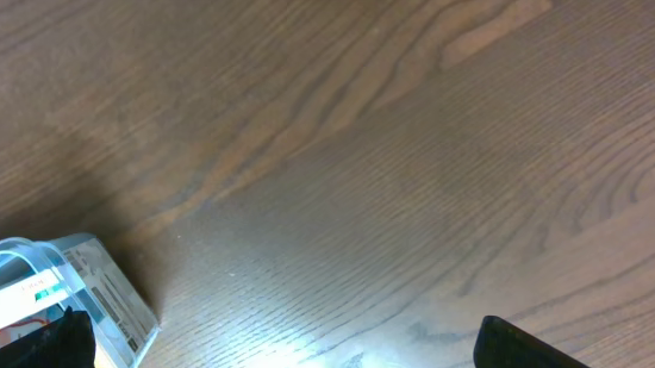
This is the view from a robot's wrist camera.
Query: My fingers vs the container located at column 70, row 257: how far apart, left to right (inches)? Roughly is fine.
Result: left 6 inches
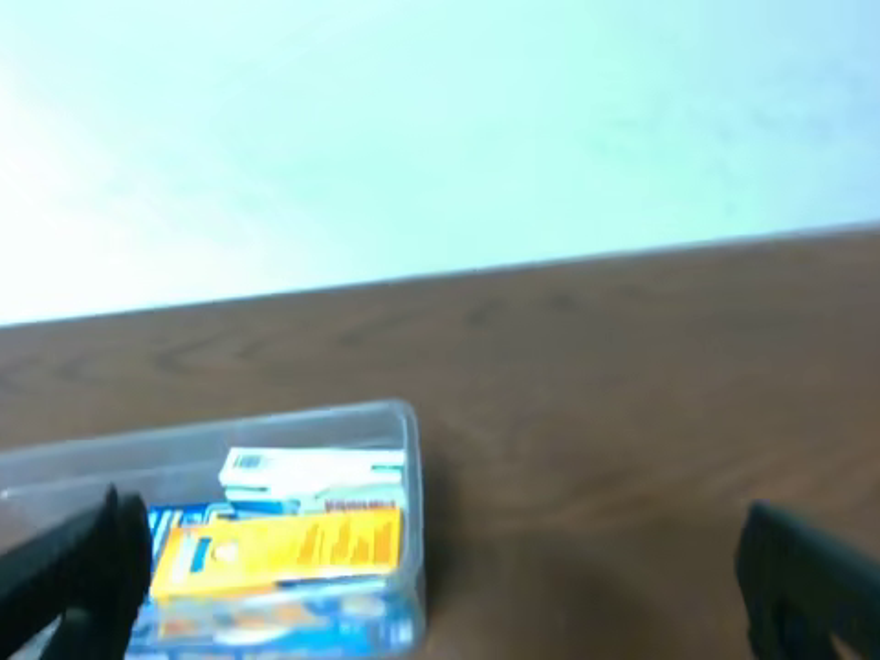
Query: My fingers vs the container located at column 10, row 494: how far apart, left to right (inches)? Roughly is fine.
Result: left 12 inches
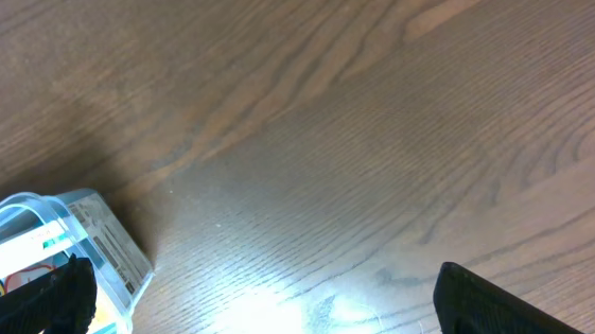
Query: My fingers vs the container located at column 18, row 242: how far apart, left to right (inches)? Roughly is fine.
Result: left 7 inches
